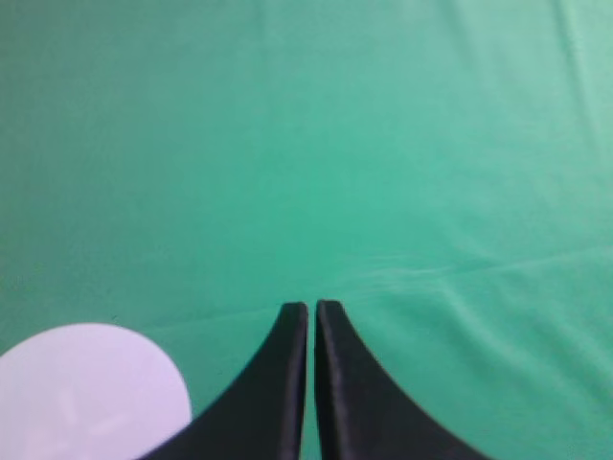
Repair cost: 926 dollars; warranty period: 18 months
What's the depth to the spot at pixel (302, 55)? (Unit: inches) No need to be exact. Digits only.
12
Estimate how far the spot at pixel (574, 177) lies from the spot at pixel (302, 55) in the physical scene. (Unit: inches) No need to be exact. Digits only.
8
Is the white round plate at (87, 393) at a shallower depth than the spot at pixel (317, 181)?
yes
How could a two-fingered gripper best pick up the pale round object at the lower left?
Pinch it by the rim
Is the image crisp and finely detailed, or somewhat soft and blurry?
Somewhat soft and blurry
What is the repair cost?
926 dollars
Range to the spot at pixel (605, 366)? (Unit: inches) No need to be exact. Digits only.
12
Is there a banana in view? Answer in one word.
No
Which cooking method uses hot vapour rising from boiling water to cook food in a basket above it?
Steaming
